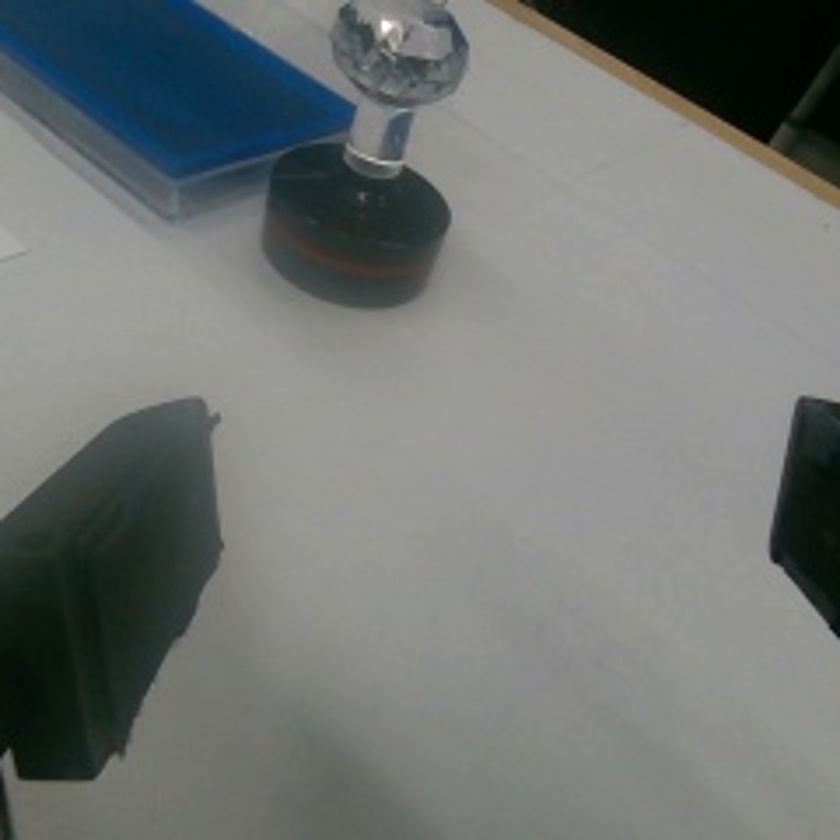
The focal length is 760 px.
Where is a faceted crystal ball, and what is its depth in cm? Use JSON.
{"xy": [397, 40], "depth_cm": 18.1}
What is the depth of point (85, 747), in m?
0.066
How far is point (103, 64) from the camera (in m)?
0.240
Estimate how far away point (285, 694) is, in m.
0.137
